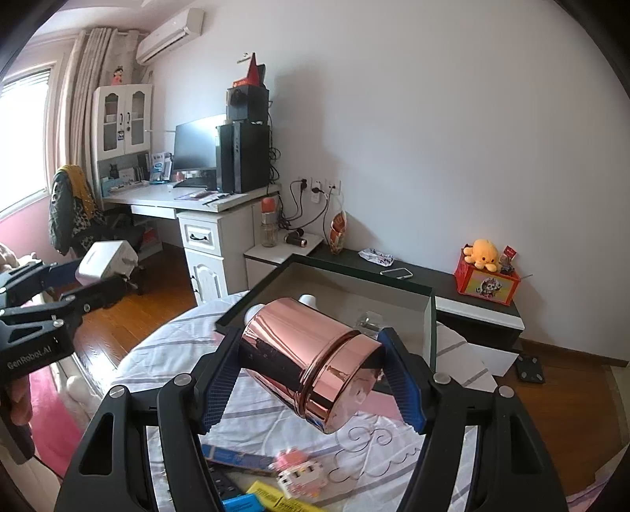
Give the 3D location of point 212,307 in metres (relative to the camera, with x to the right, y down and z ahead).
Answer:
(-0.172, 0.066, 0.398)

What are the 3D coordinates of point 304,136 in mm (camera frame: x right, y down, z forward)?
(-28, -729, 1193)

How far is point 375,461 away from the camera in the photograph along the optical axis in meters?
0.186

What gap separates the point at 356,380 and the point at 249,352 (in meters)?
0.046

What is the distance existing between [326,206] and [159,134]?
1676 millimetres

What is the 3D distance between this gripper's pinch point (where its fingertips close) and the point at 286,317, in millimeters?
36

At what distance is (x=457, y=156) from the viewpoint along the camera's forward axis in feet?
3.052

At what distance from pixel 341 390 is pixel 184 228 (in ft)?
3.991

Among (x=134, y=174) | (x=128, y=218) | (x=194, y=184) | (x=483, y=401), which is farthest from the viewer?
(x=134, y=174)

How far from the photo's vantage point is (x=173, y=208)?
41.96 inches

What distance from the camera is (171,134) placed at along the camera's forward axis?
5.069 feet

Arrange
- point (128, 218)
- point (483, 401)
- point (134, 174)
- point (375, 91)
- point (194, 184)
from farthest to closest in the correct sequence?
point (134, 174) → point (128, 218) → point (194, 184) → point (375, 91) → point (483, 401)

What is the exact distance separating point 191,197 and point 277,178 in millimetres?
523

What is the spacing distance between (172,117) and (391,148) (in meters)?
1.719

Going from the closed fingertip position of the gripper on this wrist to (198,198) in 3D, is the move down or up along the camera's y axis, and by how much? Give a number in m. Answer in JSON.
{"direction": "up", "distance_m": 0.383}

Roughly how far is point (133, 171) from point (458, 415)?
2.561 m

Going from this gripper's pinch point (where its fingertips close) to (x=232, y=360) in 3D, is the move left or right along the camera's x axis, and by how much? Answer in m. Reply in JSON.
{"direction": "left", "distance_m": 0.034}

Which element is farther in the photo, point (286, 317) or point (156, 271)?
point (156, 271)

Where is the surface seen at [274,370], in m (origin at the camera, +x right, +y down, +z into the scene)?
(-0.014, 0.039, 0.088)

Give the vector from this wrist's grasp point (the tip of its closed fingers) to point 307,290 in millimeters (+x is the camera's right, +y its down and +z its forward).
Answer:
(-6, 3, 325)

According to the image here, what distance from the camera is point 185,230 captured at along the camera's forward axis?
3.565 feet

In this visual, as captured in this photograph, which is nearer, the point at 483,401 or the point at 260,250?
the point at 483,401

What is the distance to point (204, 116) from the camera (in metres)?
1.368

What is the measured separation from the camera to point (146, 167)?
1.751 m

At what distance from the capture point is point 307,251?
4.082 ft

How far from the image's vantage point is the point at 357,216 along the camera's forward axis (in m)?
1.279

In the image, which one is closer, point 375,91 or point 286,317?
point 286,317
